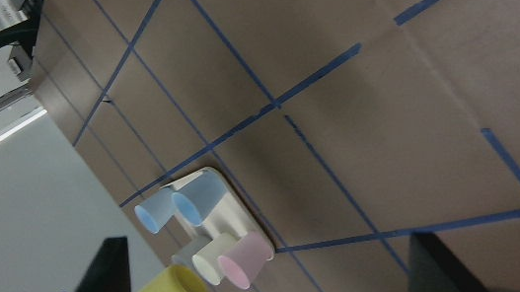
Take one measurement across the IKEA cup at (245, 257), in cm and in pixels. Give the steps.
Actual size ≈ 4.8 cm
Edges: (233, 246), (259, 271)
Apparent size = √((259 - 233)² + (271 - 246)²) = 36 px
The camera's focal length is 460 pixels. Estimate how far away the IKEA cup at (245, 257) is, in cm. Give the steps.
Depth = focal length × actual size / apparent size = 460 × 4.8 / 36 = 61.3 cm
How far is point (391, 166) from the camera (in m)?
0.475
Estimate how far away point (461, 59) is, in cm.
39.7
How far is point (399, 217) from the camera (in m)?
0.495
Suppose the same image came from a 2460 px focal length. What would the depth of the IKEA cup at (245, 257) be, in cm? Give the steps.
Depth = focal length × actual size / apparent size = 2460 × 4.8 / 36 = 328.0 cm
